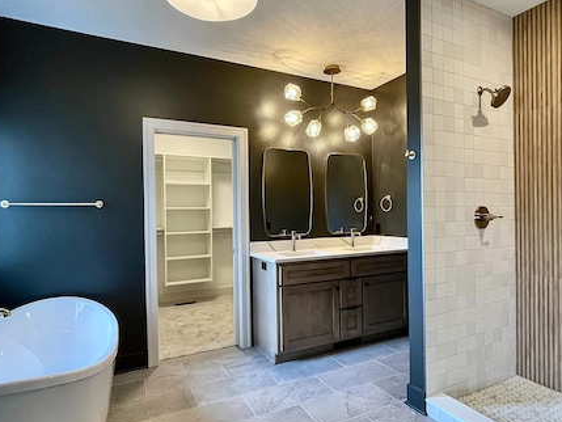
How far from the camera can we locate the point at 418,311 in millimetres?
2138

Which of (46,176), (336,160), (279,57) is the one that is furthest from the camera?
(336,160)

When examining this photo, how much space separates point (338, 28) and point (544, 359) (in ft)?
9.25

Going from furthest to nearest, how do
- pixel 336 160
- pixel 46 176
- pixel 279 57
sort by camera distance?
pixel 336 160
pixel 279 57
pixel 46 176

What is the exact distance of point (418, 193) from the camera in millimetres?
2154

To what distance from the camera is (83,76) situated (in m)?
2.79

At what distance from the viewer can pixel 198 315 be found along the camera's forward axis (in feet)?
14.2

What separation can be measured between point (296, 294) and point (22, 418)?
6.23 feet

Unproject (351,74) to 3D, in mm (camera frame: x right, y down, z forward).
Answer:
(733, -1389, 3533)

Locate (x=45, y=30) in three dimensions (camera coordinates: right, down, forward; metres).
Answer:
(-1.74, -1.34, 2.70)

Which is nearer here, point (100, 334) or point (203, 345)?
point (100, 334)

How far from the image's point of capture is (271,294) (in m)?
2.91

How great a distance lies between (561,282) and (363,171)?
2.16m

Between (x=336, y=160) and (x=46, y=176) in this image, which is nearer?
(x=46, y=176)

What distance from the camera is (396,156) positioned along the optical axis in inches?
144

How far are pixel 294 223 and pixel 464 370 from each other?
193 centimetres

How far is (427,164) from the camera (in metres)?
2.12

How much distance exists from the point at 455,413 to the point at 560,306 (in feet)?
3.48

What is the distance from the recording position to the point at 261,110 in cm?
338

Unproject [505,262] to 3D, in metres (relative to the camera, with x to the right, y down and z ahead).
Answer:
(1.62, 0.38, 2.42)

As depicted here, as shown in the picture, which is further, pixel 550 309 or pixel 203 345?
pixel 203 345

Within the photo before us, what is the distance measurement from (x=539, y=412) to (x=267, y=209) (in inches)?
99.2

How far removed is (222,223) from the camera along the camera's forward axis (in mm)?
5408
